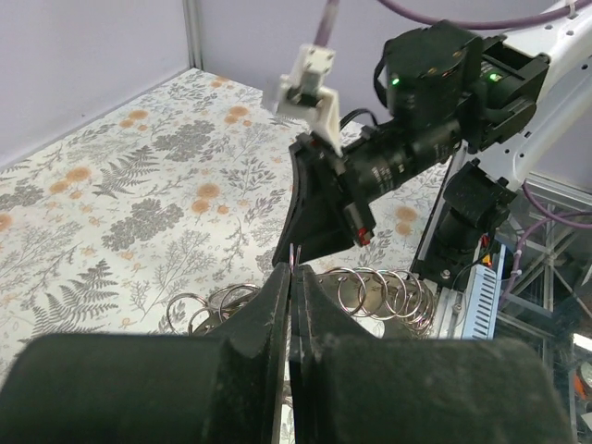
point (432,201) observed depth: 67.7 centimetres
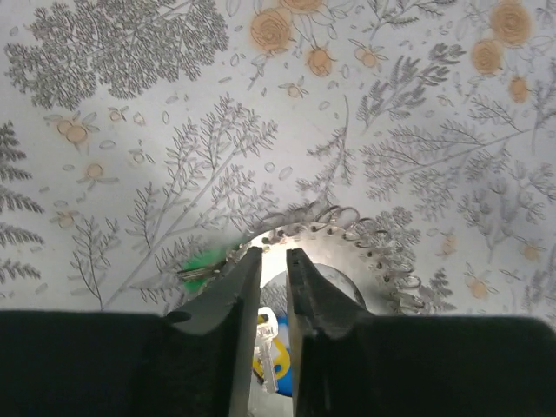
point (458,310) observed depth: 25.5 centimetres
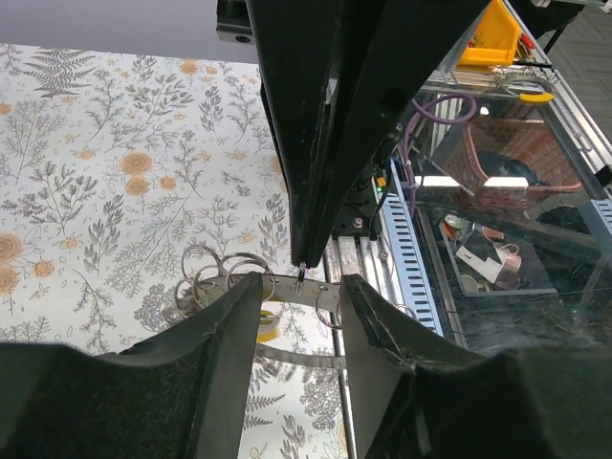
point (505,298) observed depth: 48.7 centimetres
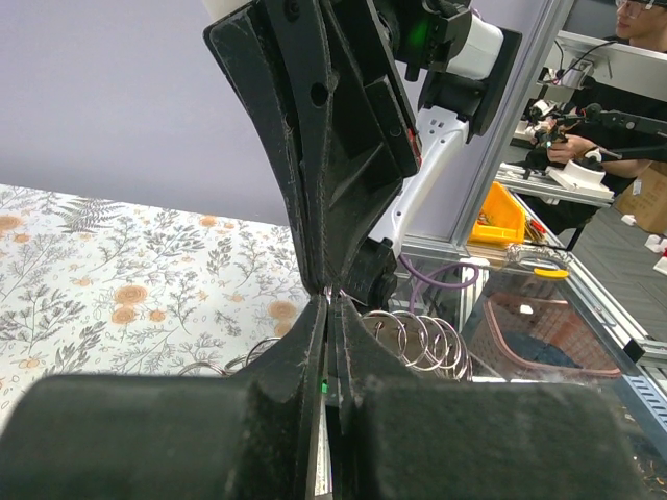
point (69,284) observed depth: 53.0 centimetres
